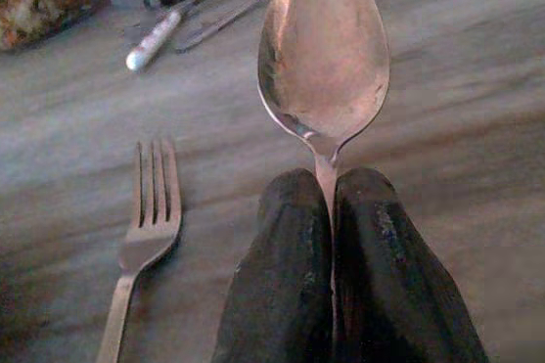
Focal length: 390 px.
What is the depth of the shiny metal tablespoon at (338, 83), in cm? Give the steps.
Physical size ≈ 4.2 cm
Endpoints: (257, 83), (389, 83)
Size in pixels = 389 - 257 = 132 px
Distance from the camera = focal length × physical size / size in pixels = 390 × 4.2 / 132 = 12.4 cm
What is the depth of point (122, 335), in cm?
11.7
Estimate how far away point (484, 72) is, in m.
0.179
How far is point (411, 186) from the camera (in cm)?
13.9
